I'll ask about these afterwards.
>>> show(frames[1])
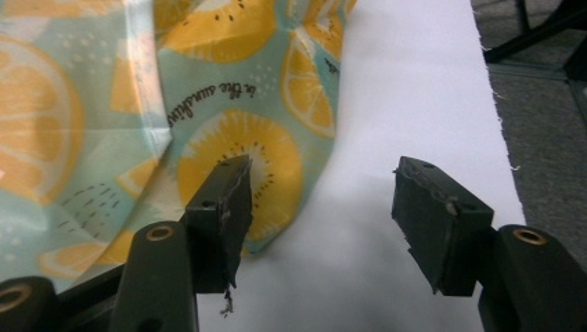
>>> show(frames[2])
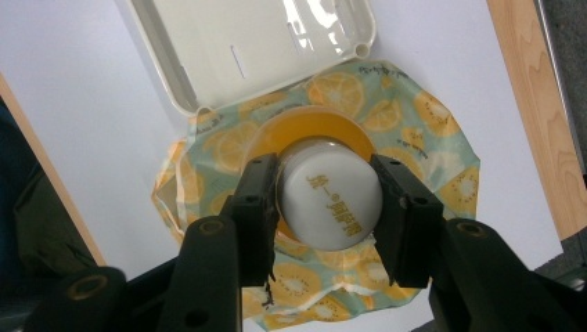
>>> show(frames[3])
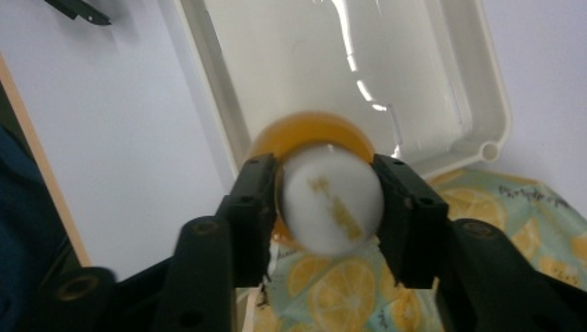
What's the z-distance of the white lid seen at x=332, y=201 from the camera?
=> From the lens, the white lid seen at x=332, y=201 is about 87 mm away.
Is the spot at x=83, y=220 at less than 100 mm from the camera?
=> nope
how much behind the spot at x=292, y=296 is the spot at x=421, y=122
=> The distance from the camera to the spot at x=421, y=122 exceeds that to the spot at x=292, y=296 by 68 mm.
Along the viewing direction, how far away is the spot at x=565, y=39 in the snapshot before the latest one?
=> From where the picture was taken, the spot at x=565, y=39 in the snapshot before the latest one is about 1033 mm away.
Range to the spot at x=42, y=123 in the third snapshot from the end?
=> In camera coordinates, the spot at x=42, y=123 in the third snapshot from the end has a depth of 75 mm.
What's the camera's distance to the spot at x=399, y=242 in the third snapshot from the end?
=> The picture puts the spot at x=399, y=242 in the third snapshot from the end at a depth of 123 mm.
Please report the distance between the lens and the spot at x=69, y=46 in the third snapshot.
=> The picture puts the spot at x=69, y=46 in the third snapshot at a depth of 230 mm.
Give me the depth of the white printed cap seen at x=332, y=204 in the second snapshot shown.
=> By my estimate, the white printed cap seen at x=332, y=204 in the second snapshot shown is 88 mm from the camera.
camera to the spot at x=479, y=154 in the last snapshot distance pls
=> The range from the camera to the spot at x=479, y=154 in the last snapshot is 220 mm.
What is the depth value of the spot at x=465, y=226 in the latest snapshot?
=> Looking through the camera, the spot at x=465, y=226 in the latest snapshot is about 72 mm away.
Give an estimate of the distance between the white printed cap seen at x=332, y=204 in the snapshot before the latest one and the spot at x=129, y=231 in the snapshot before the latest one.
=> The Euclidean distance from the white printed cap seen at x=332, y=204 in the snapshot before the latest one to the spot at x=129, y=231 in the snapshot before the latest one measures 299 mm.
